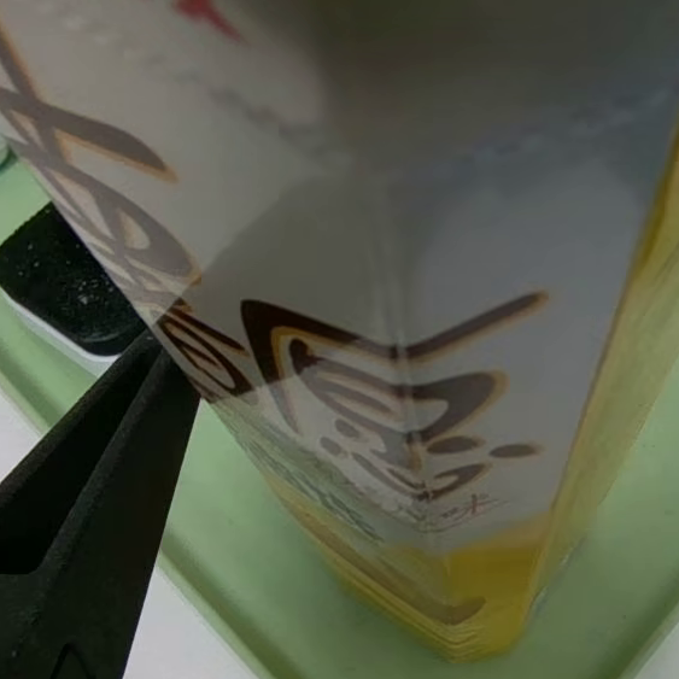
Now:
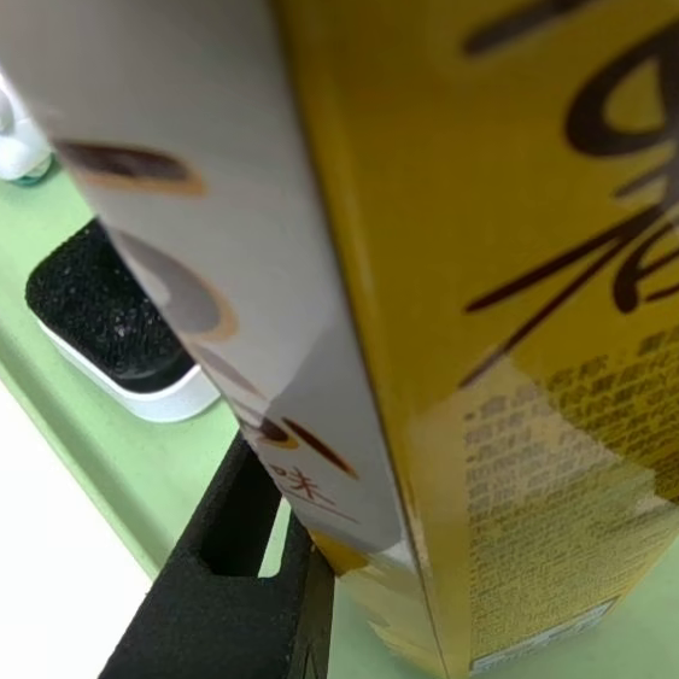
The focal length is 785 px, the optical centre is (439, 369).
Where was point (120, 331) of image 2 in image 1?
[82, 299]
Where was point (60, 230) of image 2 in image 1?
[21, 212]
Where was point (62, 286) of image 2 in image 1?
[26, 261]
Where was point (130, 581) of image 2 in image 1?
hidden
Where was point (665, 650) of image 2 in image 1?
[591, 563]
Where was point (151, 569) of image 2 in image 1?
hidden
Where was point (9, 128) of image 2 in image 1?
out of view
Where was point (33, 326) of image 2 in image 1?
out of view
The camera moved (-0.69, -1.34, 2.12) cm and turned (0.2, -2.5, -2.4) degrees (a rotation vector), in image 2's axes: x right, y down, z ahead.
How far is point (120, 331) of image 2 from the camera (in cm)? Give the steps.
Same point in image 1: (82, 299)
Lens distortion: small
Corrected for the turn = (82, 299) rotated by (-0.2, 2.5, 2.4) degrees = (126, 289)
Shift in y = 289 - 331 = -42 px
Pixels from centre = 289 - 369 = -80 px
Depth = (focal length · move down - pixels from centre · move ahead) / shift = (785 · (-1.34) - (-80) · 2.12) / (-42) = (-1051.9 - (-169.6)) / (-42) = -882.3 / (-42) = 21.0 cm
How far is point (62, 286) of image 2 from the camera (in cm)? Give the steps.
Same point in image 1: (26, 261)
Lens distortion: small
Corrected for the turn = (26, 261) rotated by (-0.2, 2.5, 2.4) degrees = (74, 250)
Shift in y = 250 - 286 = -36 px
Pixels from centre = 250 - 369 = -119 px
Depth = (focal length · move down - pixels from centre · move ahead) / shift = (785 · (-1.34) - (-119) · 2.12) / (-36) = (-1051.9 - (-252.28)) / (-36) = -799.62 / (-36) = 22.2 cm
